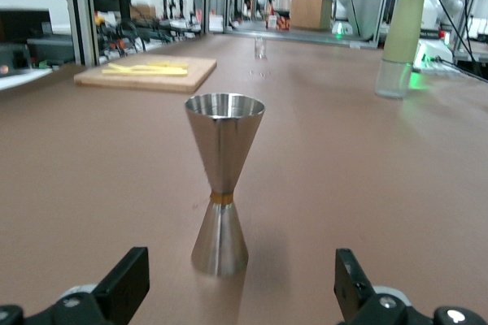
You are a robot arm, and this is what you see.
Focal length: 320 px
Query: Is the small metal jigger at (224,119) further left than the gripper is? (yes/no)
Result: yes
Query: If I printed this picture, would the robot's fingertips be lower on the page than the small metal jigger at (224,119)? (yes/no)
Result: yes
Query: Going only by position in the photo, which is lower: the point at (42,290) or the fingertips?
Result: the point at (42,290)
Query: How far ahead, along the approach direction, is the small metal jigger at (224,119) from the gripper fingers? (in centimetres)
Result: 1.9 cm
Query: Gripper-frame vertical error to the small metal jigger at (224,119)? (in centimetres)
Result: 6.9 cm up
